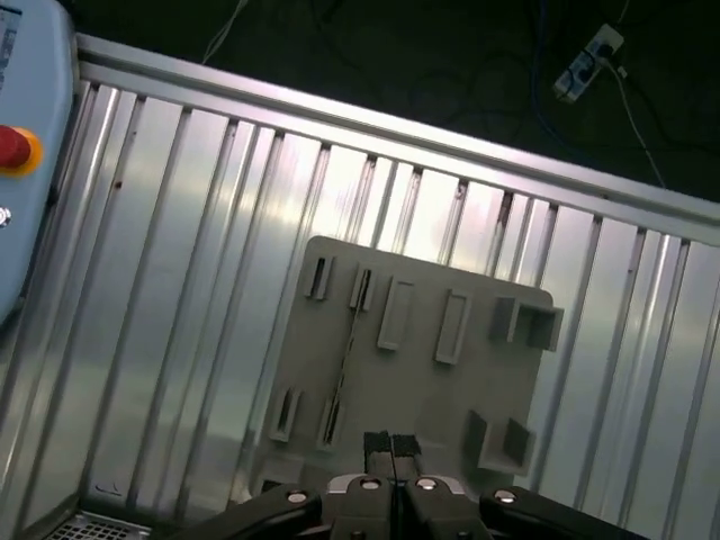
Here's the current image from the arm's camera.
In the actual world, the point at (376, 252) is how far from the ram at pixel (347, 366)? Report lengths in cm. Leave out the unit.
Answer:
9
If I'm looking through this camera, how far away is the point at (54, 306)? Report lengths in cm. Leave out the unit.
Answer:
36
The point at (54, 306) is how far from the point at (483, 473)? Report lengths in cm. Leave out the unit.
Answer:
37
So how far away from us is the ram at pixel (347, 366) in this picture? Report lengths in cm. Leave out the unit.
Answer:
36
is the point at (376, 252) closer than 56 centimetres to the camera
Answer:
Yes.
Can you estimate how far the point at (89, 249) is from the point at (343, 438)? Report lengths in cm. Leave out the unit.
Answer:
26
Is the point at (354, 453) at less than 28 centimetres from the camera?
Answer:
No.
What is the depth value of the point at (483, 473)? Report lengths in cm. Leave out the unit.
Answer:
35
